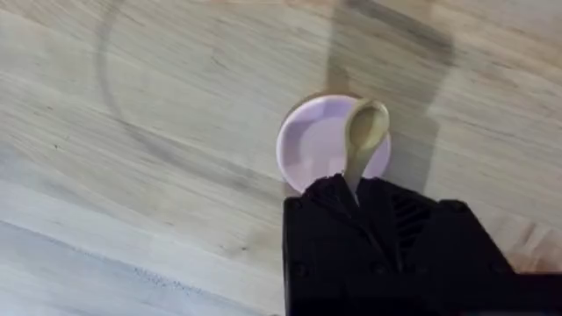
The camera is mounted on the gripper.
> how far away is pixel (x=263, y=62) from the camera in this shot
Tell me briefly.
From the lens, pixel (x=263, y=62) is about 21.5 cm away.
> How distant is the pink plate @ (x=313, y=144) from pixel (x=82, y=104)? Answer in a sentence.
In the real scene, pixel (x=82, y=104) and the pink plate @ (x=313, y=144) are separated by 17.2 cm, point to point.
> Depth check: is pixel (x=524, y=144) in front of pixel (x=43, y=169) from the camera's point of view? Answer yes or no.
Yes.
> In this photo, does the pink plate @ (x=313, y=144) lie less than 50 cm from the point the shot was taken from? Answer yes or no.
Yes.
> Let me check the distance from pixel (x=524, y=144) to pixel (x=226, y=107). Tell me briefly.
The distance separating pixel (x=524, y=144) and pixel (x=226, y=107) is roughly 21.3 cm.
